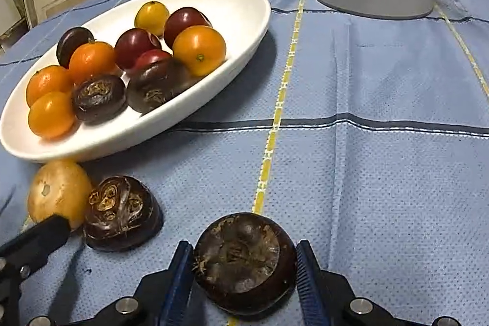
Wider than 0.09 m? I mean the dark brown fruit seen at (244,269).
No
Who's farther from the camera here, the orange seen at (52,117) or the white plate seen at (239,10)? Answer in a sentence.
Looking at the orange seen at (52,117) and the white plate seen at (239,10), the one further back is the white plate.
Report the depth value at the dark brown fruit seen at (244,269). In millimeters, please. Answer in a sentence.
In camera coordinates, the dark brown fruit seen at (244,269) has a depth of 108 mm.
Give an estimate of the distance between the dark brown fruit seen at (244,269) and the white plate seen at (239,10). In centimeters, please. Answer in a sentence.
From the dark brown fruit seen at (244,269) to the white plate seen at (239,10) it is 22.7 cm.
